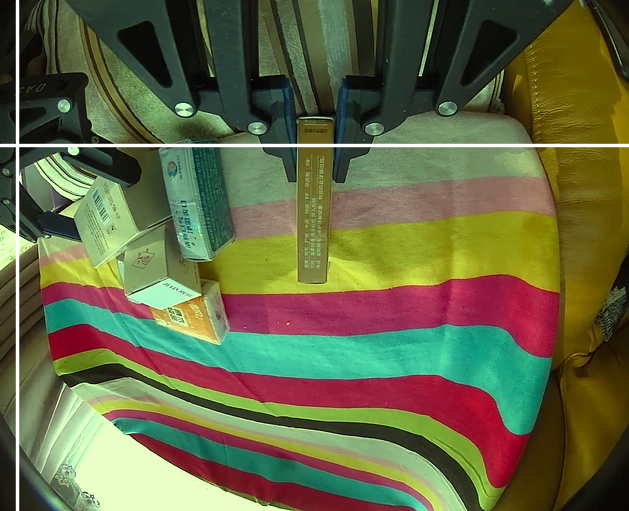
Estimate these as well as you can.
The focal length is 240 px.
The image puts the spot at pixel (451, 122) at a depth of 108 millimeters.
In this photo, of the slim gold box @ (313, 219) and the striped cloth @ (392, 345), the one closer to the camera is the slim gold box.
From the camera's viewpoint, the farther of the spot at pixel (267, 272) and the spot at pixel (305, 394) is the spot at pixel (305, 394).
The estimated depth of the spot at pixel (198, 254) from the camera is 129 millimeters.
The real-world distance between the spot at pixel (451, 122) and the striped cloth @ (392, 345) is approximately 163 millimeters.
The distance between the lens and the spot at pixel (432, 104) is 67 millimeters.
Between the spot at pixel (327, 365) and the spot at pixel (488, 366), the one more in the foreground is the spot at pixel (488, 366).
